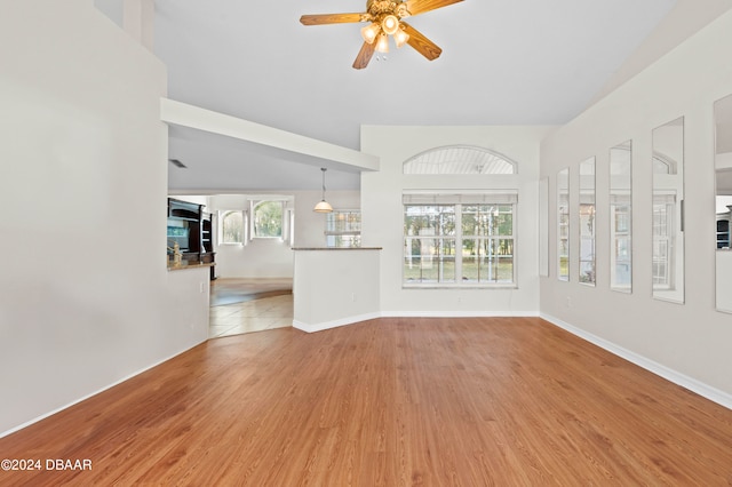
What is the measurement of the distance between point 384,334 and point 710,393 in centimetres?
294

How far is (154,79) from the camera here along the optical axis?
310cm

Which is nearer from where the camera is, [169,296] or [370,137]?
[169,296]

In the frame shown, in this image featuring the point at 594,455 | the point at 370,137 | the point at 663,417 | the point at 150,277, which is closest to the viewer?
the point at 594,455

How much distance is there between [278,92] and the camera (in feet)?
15.5

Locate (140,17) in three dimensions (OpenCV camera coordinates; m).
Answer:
(-2.18, -2.18, 3.09)

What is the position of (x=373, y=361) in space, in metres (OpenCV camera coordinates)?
(0.07, 1.17, 3.18)

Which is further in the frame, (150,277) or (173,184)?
(173,184)

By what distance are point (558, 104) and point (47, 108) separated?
5756mm

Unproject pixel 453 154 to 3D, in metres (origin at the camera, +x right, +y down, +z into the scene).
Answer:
(1.48, -1.50, 5.41)

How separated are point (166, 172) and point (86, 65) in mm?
1074

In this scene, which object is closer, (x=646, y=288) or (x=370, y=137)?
(x=646, y=288)

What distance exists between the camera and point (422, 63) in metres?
4.20

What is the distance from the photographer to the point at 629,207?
11.0 ft

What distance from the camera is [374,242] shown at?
17.3 ft

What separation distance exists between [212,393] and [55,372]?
3.36 ft

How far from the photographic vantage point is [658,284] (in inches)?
117

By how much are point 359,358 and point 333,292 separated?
56.4 inches

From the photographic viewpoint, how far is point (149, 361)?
9.78ft

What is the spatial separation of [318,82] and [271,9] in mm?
1132

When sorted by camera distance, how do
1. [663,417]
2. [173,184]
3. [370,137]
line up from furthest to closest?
1. [173,184]
2. [370,137]
3. [663,417]

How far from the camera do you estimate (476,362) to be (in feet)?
10.3

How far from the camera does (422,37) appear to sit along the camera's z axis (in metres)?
2.65
